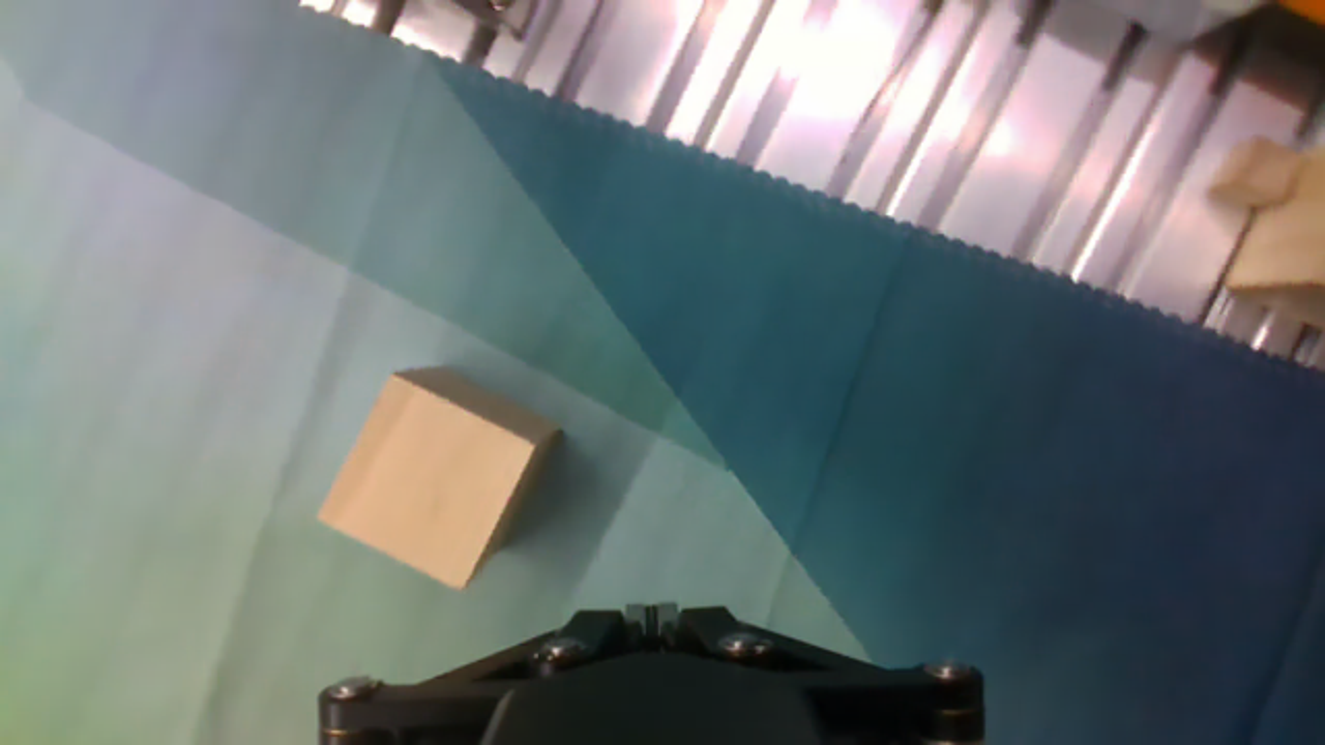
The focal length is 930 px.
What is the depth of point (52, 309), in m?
0.401
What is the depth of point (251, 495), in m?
0.401
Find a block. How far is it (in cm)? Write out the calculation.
Location: (439, 472)
Edge pixels: (360, 431), (514, 512)
Size in the image = √((514 - 360)² + (512 - 431)²) = 174 px
Actual size ≈ 6.3 cm
Depth = focal length × actual size / size in the image = 930 × 6.3 / 174 = 33.7 cm
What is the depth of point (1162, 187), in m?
0.387
